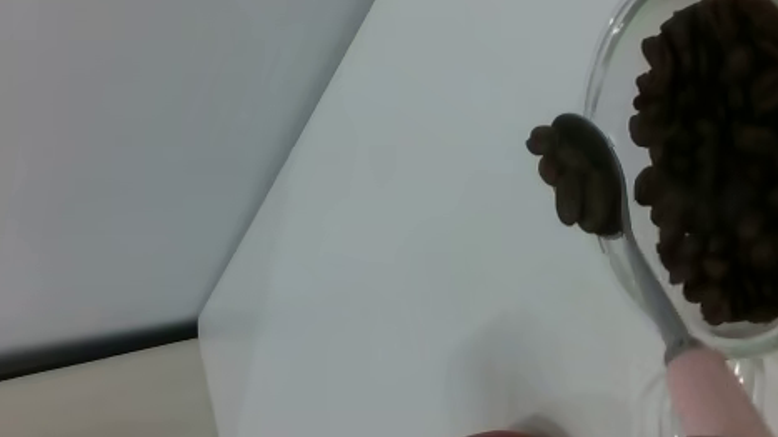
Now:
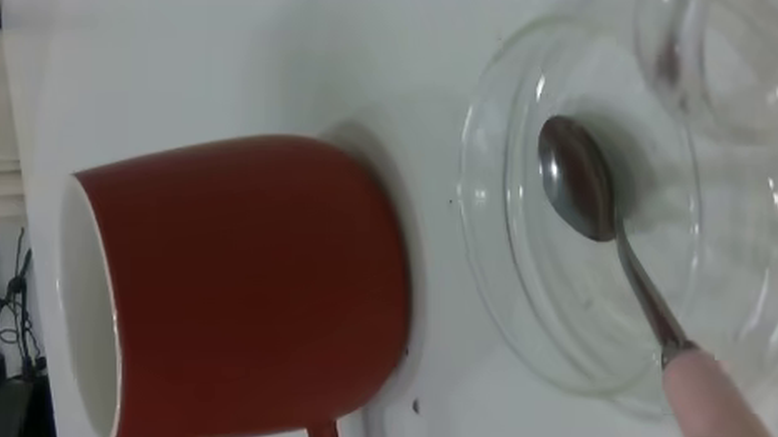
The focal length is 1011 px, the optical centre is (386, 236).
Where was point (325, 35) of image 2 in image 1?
[507, 354]
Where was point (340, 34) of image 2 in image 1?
[519, 353]
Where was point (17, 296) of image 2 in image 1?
out of view
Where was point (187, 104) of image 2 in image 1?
[391, 400]
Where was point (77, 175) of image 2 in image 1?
out of view
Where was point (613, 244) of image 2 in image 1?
out of view
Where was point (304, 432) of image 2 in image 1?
out of view
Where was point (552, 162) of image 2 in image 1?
out of view
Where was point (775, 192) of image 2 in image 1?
out of view
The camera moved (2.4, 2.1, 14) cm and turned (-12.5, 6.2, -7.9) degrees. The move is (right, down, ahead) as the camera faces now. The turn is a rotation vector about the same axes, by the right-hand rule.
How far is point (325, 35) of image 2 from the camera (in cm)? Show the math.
In image 1: (507, 354)
Lens distortion: small
With the camera's turn undone = (507, 354) rotated by (12.5, -6.2, 7.9) degrees = (395, 141)
Parallax in y = 141 - 35 = 106 px
Pixels from centre = 141 - 236 = -95 px
Depth = (focal length * move down - pixels from centre * move ahead) / parallax = (1011 * 2.1 - (-95) * 14) / 106 = (2123.1 - (-1330)) / 106 = 3453.1 / 106 = 32.6 cm
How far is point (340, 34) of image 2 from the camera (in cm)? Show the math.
In image 1: (519, 353)
Lens distortion: small
With the camera's turn undone = (519, 353) rotated by (12.5, -6.2, 7.9) degrees = (407, 141)
Parallax in y = 141 - 34 = 107 px
Pixels from centre = 141 - 236 = -95 px
Depth = (focal length * move down - pixels from centre * move ahead) / parallax = (1011 * 2.1 - (-95) * 14) / 107 = (2123.1 - (-1330)) / 107 = 3453.1 / 107 = 32.3 cm
